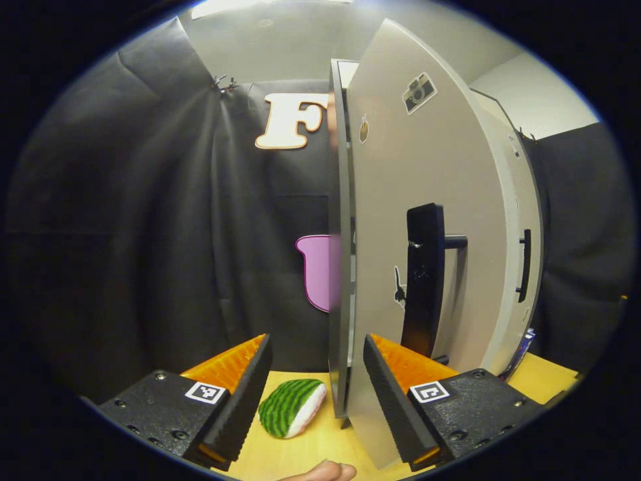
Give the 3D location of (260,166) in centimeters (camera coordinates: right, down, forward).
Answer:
(-19.1, -26.9, 62.9)

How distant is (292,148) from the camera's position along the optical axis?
63.0cm

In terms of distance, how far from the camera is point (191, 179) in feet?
1.598

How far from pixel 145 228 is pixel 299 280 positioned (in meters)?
0.472

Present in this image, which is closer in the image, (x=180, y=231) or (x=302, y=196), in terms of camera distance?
(x=180, y=231)

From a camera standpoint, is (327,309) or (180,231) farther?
(327,309)

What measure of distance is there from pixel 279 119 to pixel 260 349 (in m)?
0.761

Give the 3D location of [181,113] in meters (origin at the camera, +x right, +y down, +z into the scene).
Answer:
(-0.385, -0.404, 0.395)

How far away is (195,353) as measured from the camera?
0.395 m

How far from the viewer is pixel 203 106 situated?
50.2 centimetres

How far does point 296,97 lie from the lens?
2.026ft

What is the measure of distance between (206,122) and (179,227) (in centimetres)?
42.4

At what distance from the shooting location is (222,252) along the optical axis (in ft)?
1.928

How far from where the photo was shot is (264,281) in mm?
649

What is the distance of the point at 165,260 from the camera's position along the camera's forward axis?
379mm

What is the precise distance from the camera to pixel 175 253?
0.416 meters

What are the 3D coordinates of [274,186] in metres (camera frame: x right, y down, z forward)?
(-0.144, -0.193, 0.636)

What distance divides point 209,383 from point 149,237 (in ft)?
1.379

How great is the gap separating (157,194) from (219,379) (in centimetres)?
47.3

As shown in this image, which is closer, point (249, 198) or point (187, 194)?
point (187, 194)

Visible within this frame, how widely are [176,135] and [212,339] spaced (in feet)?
2.087
